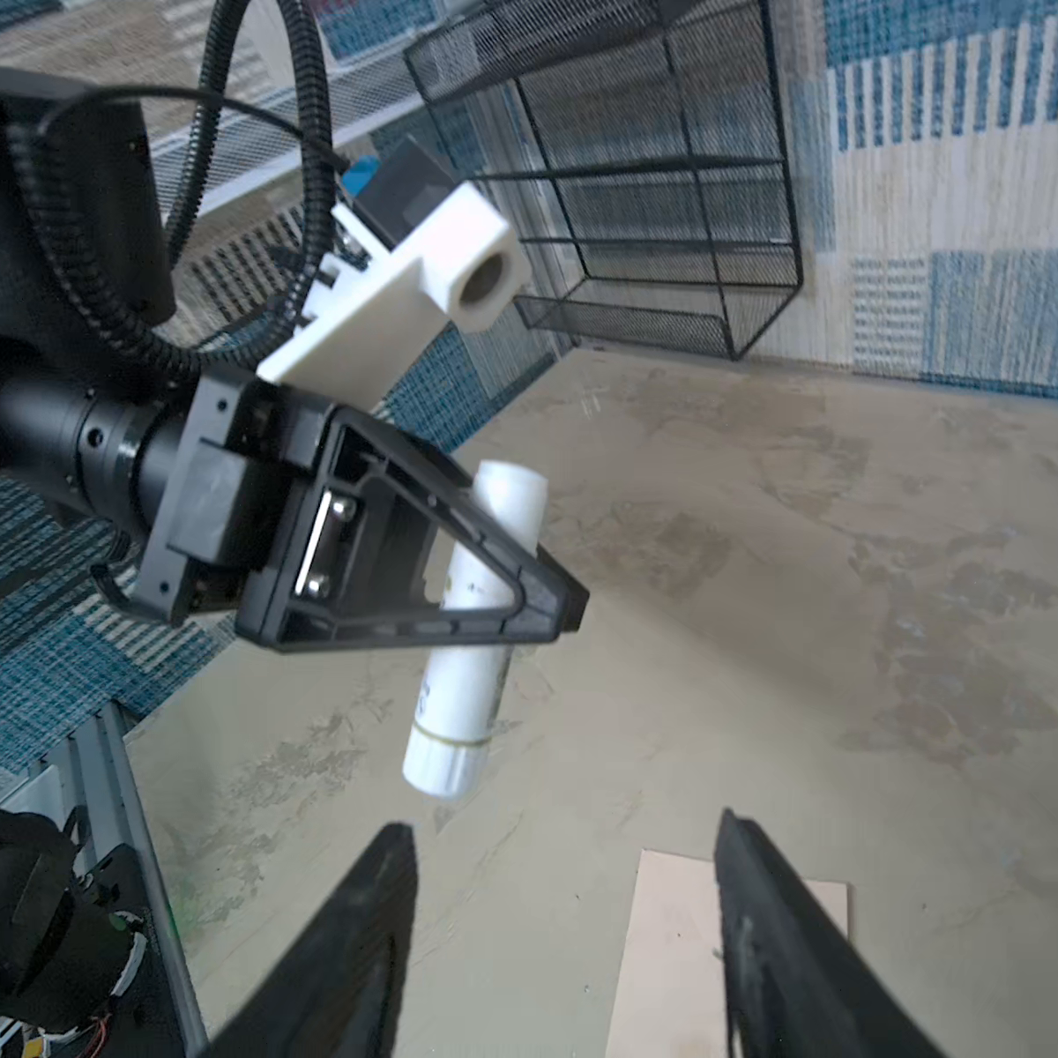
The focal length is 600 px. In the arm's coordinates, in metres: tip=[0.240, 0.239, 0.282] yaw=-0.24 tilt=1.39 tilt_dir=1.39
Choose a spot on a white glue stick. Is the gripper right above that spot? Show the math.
White glue stick: at (510, 490)
Where the gripper would land: below the image
Gap right in the image ≈ -0.015 m
Gap up in the image ≈ 0.101 m
Image right, in the arm's axes = (cos(yaw), sin(yaw)) = (cos(-0.24), sin(-0.24)) = (0.971, -0.238)
Image up, in the arm's axes = (-sin(yaw), cos(yaw)) = (0.238, 0.971)
Move = gap right · image right + gap up · image up = -0.015 · (0.971, -0.238) + 0.101 · (0.238, 0.971) = (0.009, 0.102) m
Target = tip + move = (0.240, 0.239) + (0.009, 0.102) = (0.249, 0.341) m
Length of the move = √(0.009² + 0.102²) = 0.102 m
Lined up (within 0.02 m)? 0.102 ≥ 0.02, so no
